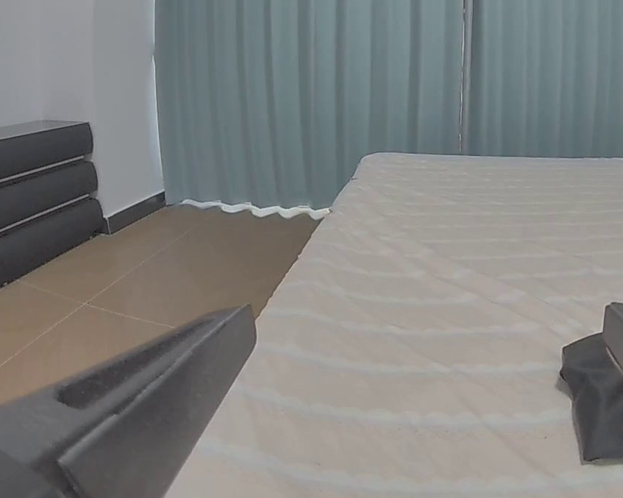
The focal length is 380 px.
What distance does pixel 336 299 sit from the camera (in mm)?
596

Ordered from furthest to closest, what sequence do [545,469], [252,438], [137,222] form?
[137,222] > [252,438] > [545,469]

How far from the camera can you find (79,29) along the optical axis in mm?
1521

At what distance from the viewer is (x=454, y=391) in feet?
1.33

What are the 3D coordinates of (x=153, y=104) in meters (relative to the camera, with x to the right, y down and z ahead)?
(-0.926, -0.749, 2.065)

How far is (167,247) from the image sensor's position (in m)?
1.80

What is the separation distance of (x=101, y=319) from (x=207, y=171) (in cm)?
113.6

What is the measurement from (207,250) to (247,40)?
1.05 metres

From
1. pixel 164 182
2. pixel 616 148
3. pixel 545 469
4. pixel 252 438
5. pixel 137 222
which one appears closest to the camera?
pixel 545 469

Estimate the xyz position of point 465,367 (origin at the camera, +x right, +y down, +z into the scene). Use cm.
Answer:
(17.0, 14.7, 43.5)

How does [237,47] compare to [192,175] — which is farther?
[192,175]

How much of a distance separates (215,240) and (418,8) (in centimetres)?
146.2

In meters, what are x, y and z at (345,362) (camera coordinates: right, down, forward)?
(0.036, 0.136, 0.474)

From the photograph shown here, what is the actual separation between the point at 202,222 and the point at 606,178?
1.88 meters

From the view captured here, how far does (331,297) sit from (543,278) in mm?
347

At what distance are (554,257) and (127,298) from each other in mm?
1344

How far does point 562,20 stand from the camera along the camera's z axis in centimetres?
130.6

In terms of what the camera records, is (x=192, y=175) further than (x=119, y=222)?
Yes

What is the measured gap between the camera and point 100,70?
165.7cm

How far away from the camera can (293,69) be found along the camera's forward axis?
5.918ft

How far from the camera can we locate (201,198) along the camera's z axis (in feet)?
7.44

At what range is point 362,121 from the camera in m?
1.82

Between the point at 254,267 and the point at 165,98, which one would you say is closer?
the point at 254,267
